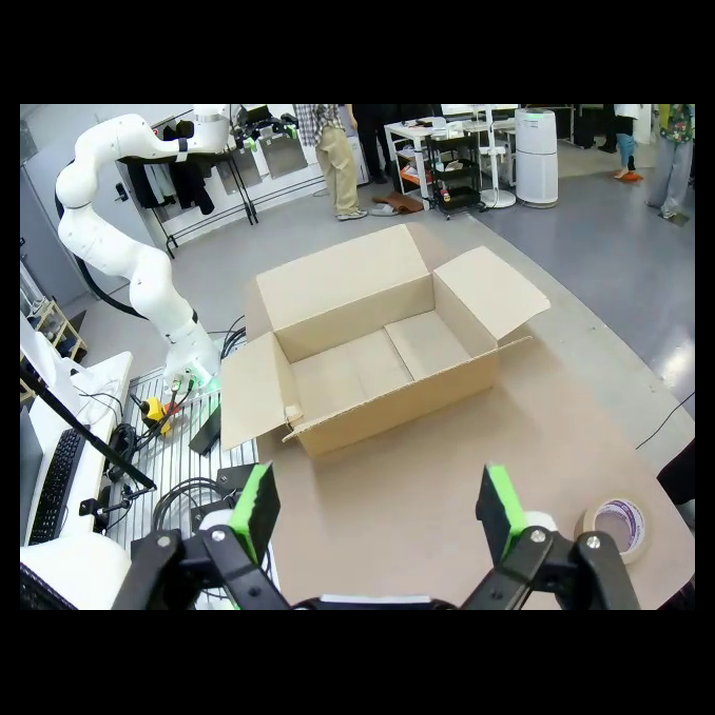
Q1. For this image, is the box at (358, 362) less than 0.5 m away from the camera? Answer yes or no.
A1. no

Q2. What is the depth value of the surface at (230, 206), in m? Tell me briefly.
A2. Around 3.88 m.

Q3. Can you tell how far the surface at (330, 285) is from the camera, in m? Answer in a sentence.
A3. Its depth is about 0.75 m.

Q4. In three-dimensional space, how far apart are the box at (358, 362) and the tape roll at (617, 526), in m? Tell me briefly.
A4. Looks like 0.56 m.

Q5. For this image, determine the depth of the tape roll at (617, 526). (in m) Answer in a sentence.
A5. I'd estimate 0.42 m.

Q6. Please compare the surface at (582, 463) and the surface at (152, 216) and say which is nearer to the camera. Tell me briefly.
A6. Closer: the surface at (582, 463)

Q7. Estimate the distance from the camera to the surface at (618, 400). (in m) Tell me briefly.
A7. 1.49 m from the camera.

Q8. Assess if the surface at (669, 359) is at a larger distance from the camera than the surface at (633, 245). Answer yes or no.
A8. no

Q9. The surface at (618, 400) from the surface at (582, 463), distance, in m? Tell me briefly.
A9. Around 1.32 m, point to point.

